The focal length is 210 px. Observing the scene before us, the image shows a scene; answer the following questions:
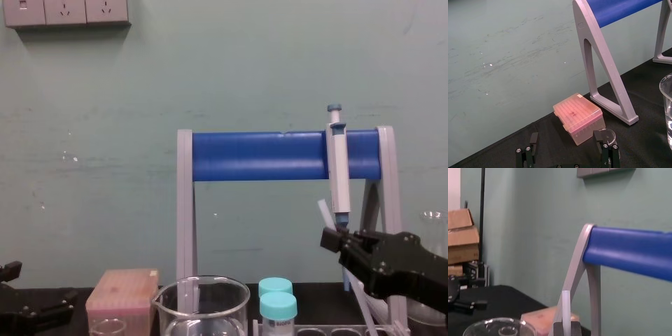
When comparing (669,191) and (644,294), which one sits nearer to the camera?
(669,191)

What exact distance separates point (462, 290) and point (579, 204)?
0.603 m

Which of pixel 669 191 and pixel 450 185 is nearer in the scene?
pixel 669 191

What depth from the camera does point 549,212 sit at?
1115 millimetres

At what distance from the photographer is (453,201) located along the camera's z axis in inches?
96.01

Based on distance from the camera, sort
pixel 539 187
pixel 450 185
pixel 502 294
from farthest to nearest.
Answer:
pixel 450 185
pixel 539 187
pixel 502 294

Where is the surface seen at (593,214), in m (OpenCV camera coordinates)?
(0.142, -0.156, 0.884)

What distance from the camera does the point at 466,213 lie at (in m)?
1.769

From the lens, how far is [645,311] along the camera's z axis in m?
0.723

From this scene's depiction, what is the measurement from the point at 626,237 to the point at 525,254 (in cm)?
103.7

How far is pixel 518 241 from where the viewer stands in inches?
54.04

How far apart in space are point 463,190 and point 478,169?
0.531 metres

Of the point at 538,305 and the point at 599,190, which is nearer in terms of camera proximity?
the point at 538,305

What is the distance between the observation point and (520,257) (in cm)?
136.7

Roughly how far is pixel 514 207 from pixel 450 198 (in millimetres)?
1449

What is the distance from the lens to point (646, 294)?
2.356ft

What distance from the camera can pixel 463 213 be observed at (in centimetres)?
176.0

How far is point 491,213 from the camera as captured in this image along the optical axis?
66.93 inches

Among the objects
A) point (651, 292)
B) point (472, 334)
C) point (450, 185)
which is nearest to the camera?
point (472, 334)

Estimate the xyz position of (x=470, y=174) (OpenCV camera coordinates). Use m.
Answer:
(-0.935, -0.813, 2.158)

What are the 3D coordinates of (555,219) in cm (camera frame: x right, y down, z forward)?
(-2.5, -16.9, 107.7)

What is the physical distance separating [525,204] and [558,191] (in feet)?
1.050

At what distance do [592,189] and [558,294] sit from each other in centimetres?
54.1
